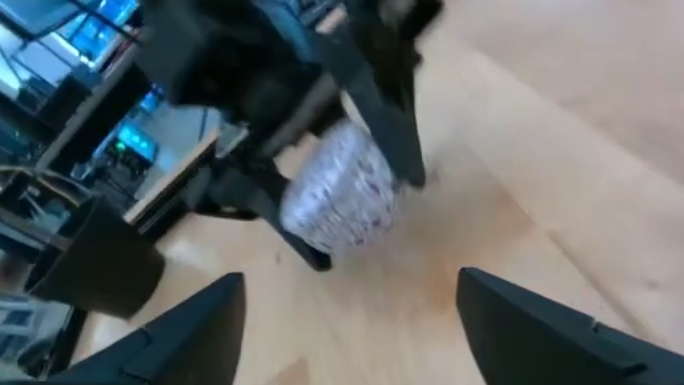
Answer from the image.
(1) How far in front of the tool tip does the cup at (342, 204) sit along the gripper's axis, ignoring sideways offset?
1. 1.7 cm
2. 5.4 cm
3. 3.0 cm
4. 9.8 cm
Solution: 4.
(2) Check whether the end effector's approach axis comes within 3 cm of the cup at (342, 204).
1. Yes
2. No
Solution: 1.
